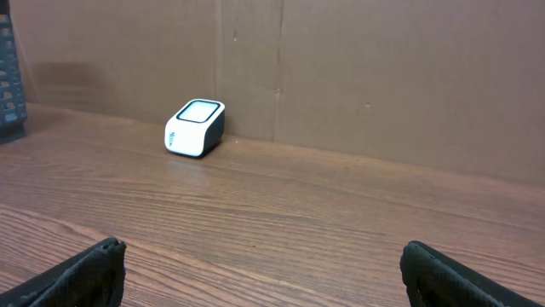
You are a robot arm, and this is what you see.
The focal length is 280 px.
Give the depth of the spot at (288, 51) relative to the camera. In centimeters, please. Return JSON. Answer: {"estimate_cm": 57}
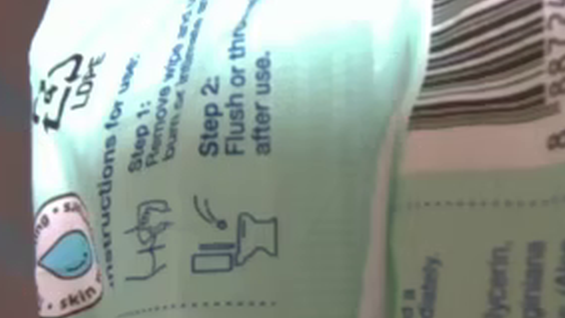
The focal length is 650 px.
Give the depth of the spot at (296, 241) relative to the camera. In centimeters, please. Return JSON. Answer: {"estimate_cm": 6}
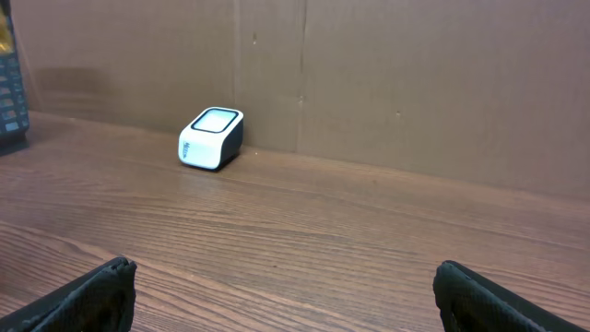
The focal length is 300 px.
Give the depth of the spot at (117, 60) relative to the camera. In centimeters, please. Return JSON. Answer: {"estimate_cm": 70}
